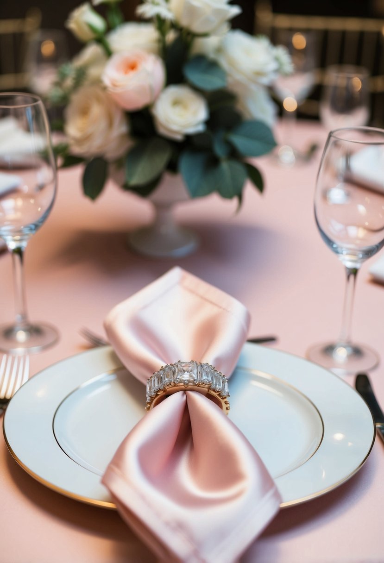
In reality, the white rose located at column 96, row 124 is 8.1 cm wide.
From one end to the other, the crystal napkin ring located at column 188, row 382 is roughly 6.2 cm.
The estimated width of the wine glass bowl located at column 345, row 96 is 6.5 cm.
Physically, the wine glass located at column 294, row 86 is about 20.0 cm in length.
